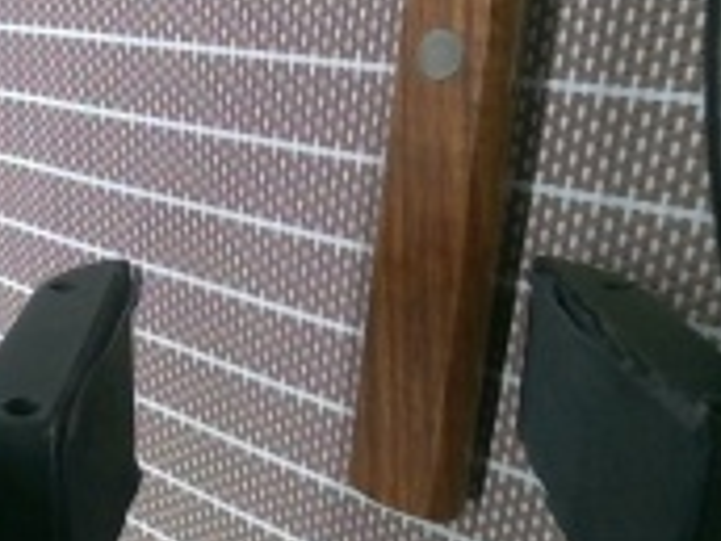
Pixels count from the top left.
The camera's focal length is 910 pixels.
At what distance from the camera does pixel column 48, row 316 appear? No need to be exact. Answer: The distance between the lens and pixel column 48, row 316 is 9 centimeters.
the depth at the wooden handle @ column 442, row 178? No need to be exact. (Use "skip" if it's out of view.) Answer: The estimated depth of the wooden handle @ column 442, row 178 from the camera is 11 centimeters.
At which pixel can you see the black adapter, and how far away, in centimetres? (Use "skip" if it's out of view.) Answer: skip
